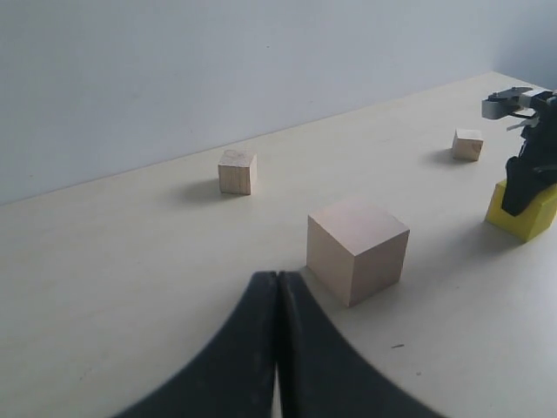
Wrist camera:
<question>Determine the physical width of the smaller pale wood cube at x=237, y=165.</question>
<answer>approximately 5.6 cm</answer>
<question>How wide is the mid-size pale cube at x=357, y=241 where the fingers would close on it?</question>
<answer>approximately 12.0 cm</answer>
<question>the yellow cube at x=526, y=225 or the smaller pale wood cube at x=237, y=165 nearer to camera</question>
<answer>the yellow cube</answer>
